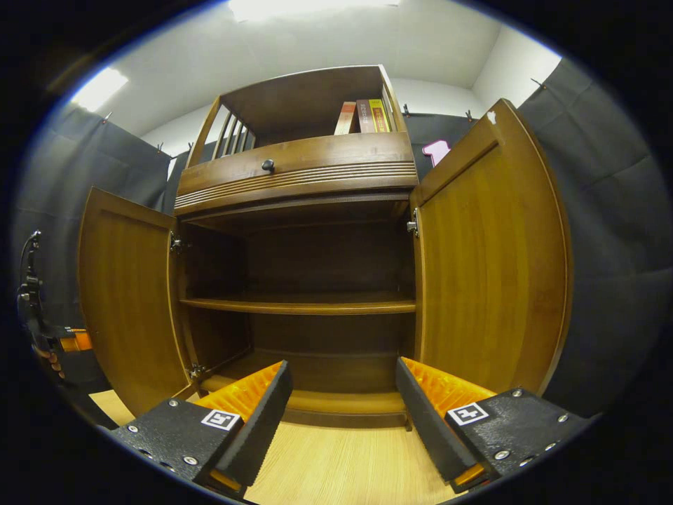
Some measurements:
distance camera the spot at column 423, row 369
115 millimetres.

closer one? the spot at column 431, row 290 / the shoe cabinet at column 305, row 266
The spot at column 431, row 290.

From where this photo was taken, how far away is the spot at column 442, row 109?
1050 millimetres.

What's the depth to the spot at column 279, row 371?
124 millimetres.

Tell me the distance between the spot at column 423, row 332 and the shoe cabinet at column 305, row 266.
535 millimetres.

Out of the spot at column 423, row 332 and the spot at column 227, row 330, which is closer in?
The spot at column 423, row 332.

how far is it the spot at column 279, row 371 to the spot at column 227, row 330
681 millimetres.

